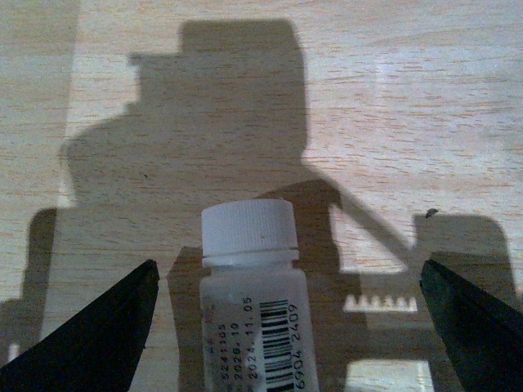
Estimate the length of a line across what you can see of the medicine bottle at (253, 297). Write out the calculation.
Real span: about 2.7 cm
Edge pixels: (200, 301), (307, 294)
Span in pixels = sqrt((307 - 200)^2 + (301 - 294)^2) = 107 px
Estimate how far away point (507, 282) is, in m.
0.103
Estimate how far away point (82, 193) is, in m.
0.118
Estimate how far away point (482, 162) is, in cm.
11.0
